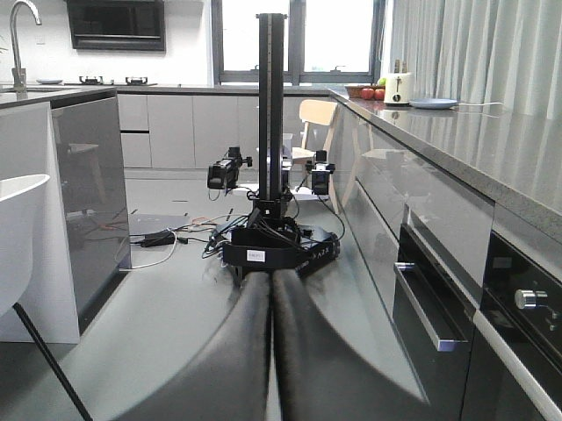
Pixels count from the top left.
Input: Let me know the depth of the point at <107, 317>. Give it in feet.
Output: 5.9
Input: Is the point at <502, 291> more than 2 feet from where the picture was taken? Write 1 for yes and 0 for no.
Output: 1
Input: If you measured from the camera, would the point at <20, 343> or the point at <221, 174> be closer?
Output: point at <20, 343>
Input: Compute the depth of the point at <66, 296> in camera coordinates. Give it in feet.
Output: 5.3
